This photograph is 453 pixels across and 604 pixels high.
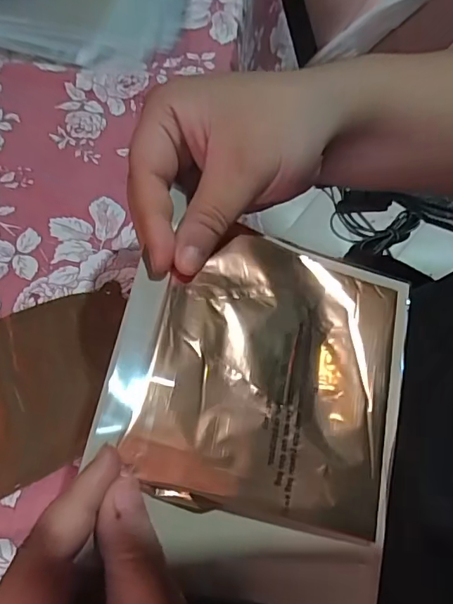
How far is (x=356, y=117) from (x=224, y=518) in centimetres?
22.8

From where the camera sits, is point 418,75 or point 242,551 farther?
point 418,75

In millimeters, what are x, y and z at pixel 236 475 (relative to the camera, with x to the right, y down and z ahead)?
(5, 82, 223)

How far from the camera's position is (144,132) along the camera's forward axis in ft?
0.822

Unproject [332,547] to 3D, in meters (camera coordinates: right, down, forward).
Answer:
(0.054, 0.126, 0.239)

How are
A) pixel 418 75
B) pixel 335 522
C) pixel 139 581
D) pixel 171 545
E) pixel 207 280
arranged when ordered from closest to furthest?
1. pixel 139 581
2. pixel 171 545
3. pixel 335 522
4. pixel 207 280
5. pixel 418 75

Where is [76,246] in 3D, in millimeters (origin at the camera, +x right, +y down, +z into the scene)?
(-117, -42, 382)

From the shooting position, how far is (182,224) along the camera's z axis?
0.838 feet

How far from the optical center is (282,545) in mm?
231

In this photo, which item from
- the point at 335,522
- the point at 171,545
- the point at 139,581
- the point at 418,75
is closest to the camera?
the point at 139,581

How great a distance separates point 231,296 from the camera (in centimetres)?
26.6

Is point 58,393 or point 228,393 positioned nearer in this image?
point 228,393

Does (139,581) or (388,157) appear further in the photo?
(388,157)

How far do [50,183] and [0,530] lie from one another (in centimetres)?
26.4

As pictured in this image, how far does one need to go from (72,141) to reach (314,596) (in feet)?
1.257

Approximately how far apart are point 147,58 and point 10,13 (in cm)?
13.1

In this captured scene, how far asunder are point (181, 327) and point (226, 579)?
4.76 inches

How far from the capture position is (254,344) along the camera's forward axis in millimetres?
256

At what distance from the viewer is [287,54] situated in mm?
711

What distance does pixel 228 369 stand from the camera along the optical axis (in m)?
0.244

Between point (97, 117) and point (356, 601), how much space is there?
1.320ft

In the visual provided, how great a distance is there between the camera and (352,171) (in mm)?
325

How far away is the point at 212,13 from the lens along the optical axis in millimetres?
481
